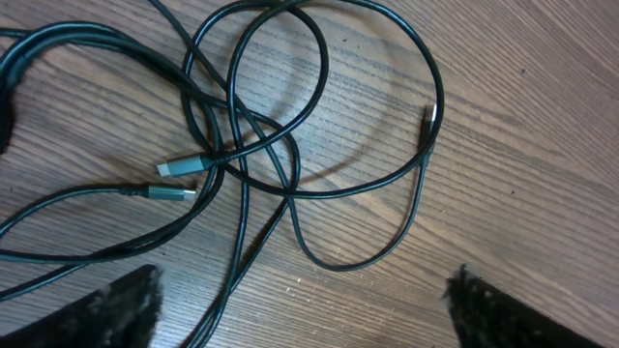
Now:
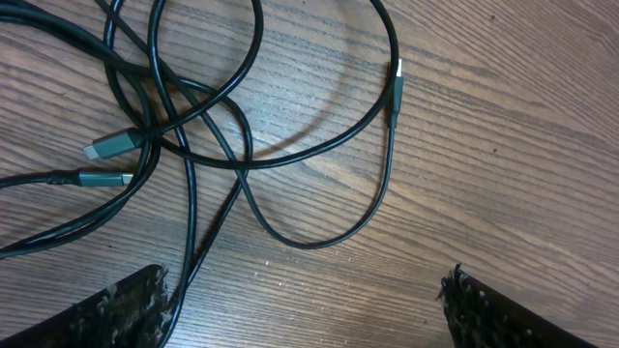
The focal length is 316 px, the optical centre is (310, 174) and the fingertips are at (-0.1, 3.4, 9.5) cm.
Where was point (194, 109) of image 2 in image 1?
[261, 141]
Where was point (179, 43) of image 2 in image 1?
[246, 75]
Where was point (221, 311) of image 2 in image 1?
[253, 321]
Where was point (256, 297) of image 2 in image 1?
[286, 310]
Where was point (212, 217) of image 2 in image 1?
[255, 235]
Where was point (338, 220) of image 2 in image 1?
[366, 246]
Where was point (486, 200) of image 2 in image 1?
[501, 238]
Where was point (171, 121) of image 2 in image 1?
[238, 149]
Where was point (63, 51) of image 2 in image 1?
[146, 77]
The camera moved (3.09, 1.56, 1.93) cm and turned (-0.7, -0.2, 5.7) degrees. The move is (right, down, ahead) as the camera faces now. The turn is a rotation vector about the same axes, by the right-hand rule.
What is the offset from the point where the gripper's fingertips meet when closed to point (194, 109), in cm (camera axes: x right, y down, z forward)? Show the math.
Match in image 1: (261, 141)
Lens distortion: small
Without the rotation = (261, 141) rotated by (0.7, 0.2, -5.7) degrees = (259, 142)
Parallax in x = 259 - 194 = 65 px
Pixels from centre = 259 - 310 = -51 px
Depth = (focal length * move right - pixels from centre * move ahead) / parallax = (316 * 3.09 - (-51) * 1.93) / 65 = (976.44 - (-98.43)) / 65 = 1074.87 / 65 = 16.5 cm
Right of the camera = (x - centre x) * depth / focal length = (194 - 310) * 16.5 / 316 = -6.1 cm
Down from the camera = (y - centre y) * depth / focal length = (109 - 174) * 16.5 / 316 = -3.4 cm
Offset = (right, down, depth) - fingertips = (-6.1, -3.4, 16.5) - (-0.1, 3.4, 9.5) = (-6.0, -6.8, 7.0) cm
Is that point where the fingertips would close? no
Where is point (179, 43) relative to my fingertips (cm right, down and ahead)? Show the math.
Match in image 1: (246, 75)
Lens distortion: small
Without the rotation = (246, 75) rotated by (0.7, 0.2, -5.7) degrees = (237, 78)
Parallax in x = 237 - 179 = 58 px
Pixels from centre = 237 - 310 = -73 px
Depth = (focal length * move right - pixels from centre * move ahead) / parallax = (316 * 3.09 - (-73) * 1.93) / 58 = (976.44 - (-140.89)) / 58 = 1117.33 / 58 = 19.3 cm
Right of the camera = (x - centre x) * depth / focal length = (179 - 310) * 19.3 / 316 = -8.0 cm
Down from the camera = (y - centre y) * depth / focal length = (43 - 174) * 19.3 / 316 = -8.0 cm
Offset = (right, down, depth) - fingertips = (-8.0, -8.0, 19.3) - (-0.1, 3.4, 9.5) = (-7.9, -11.4, 9.8) cm
Is that point where the fingertips would close? no
